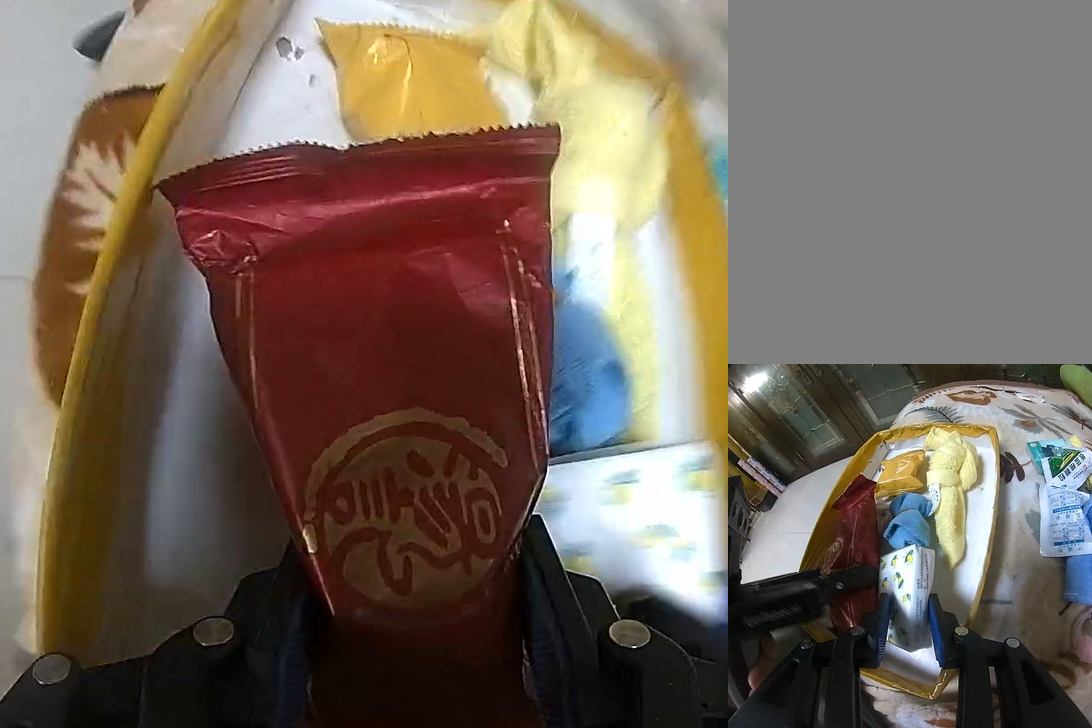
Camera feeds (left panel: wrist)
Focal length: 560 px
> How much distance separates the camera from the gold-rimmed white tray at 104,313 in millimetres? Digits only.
96
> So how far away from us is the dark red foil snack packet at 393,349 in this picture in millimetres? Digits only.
98
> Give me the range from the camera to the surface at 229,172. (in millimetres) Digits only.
102
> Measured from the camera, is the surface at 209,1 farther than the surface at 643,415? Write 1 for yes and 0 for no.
1
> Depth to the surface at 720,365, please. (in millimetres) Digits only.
170
